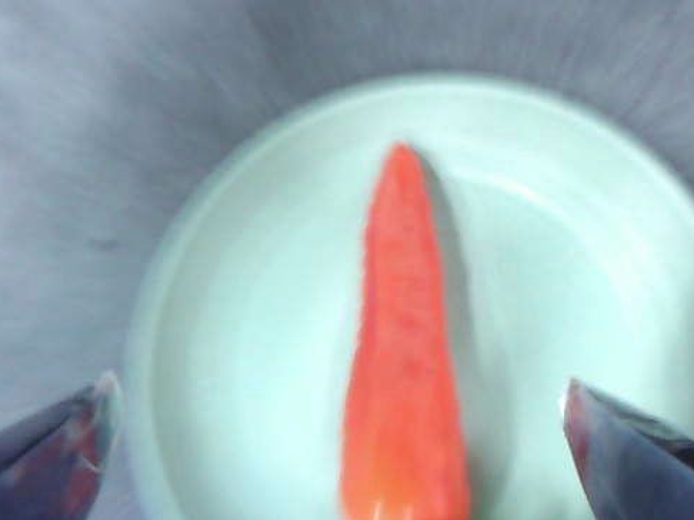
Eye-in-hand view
- Of the surface at (106, 186) and the surface at (540, 140), which sits deeper in the scene?
- The surface at (106, 186).
- What's the range from the camera to the carrot @ (406, 360)?
- 0.196 m.
- So how far away from us is the surface at (87, 245) in this picture?
- 0.283 m.
- Is the surface at (70, 159) less than 0.7 m out from the lens? (Y/N)
- Y.
- distance from the plate @ (247, 346) to the carrot @ (406, 360)?
- 0.076 m.
- The surface at (540, 140) from the surface at (82, 125), distance?
- 0.206 m.
- what's the real distance the surface at (70, 159) to the surface at (436, 512)
- 0.225 m.
